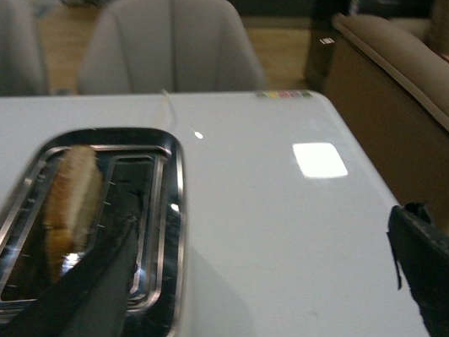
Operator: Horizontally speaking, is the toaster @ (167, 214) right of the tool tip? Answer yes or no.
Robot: no
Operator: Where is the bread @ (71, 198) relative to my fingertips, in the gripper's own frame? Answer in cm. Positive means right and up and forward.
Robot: -12.4, -9.5, 12.3
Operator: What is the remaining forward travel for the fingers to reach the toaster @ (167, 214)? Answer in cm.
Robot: 13.4
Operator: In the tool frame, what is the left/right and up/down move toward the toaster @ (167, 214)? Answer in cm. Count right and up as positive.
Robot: -5.4, -12.2
